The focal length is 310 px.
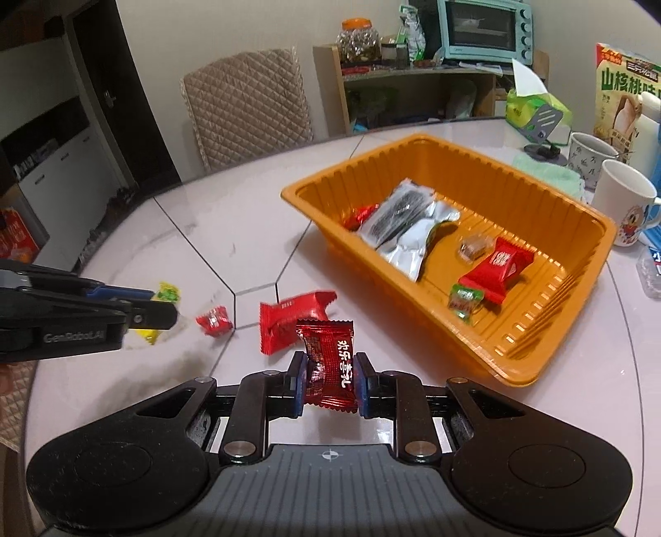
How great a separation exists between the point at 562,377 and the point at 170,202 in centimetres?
61.3

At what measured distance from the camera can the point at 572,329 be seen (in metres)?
0.211

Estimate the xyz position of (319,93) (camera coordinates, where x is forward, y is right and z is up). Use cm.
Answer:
(115.9, -4.9, 84.0)

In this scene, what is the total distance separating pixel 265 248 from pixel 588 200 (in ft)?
1.495

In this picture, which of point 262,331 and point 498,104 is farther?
point 498,104

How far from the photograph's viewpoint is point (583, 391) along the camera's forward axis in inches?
6.81

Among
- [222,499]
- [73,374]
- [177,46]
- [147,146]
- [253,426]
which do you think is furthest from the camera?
[147,146]

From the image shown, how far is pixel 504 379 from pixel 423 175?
0.302 m

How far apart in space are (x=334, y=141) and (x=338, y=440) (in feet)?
1.681

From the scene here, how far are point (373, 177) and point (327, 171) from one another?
5.8 centimetres

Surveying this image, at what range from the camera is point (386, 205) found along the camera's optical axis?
302 mm

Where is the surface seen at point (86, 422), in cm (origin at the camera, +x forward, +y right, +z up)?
(22.2, -25.5, -14.3)

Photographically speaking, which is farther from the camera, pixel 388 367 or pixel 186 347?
pixel 186 347

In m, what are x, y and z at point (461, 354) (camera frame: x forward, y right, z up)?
(0.216, 0.099, -0.052)

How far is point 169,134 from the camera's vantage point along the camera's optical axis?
1141 mm

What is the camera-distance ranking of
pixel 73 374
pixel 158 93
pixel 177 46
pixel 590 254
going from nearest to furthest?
pixel 590 254
pixel 73 374
pixel 177 46
pixel 158 93

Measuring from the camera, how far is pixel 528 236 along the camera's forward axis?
0.916 feet

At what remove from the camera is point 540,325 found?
0.185 meters

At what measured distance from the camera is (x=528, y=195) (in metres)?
0.262

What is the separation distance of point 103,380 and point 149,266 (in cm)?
17.5

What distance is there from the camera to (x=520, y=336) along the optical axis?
0.217 metres

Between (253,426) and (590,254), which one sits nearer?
(253,426)

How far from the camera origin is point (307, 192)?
0.305 metres
